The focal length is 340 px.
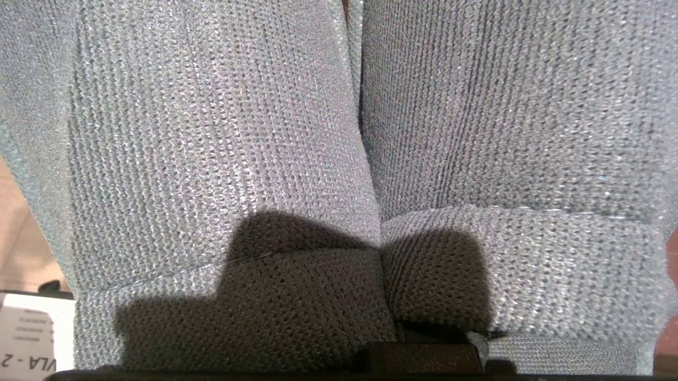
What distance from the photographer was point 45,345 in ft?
1.265

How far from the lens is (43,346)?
1.263ft

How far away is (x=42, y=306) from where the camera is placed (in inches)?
15.67

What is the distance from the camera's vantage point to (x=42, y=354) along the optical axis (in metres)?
0.382

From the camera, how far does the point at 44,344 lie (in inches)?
15.19
